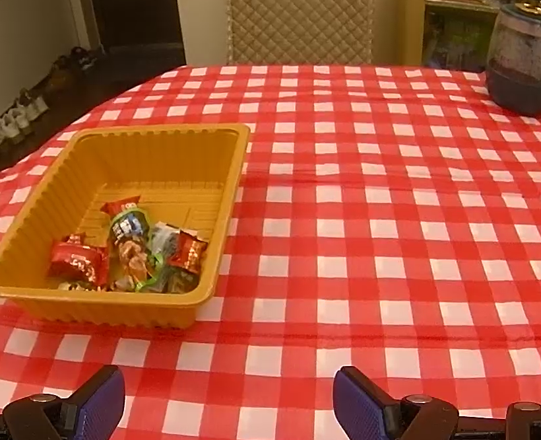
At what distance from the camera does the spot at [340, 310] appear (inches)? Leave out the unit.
16.3
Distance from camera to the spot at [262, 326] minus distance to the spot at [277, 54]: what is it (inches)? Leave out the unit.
-39.2
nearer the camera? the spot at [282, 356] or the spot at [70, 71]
spot at [282, 356]
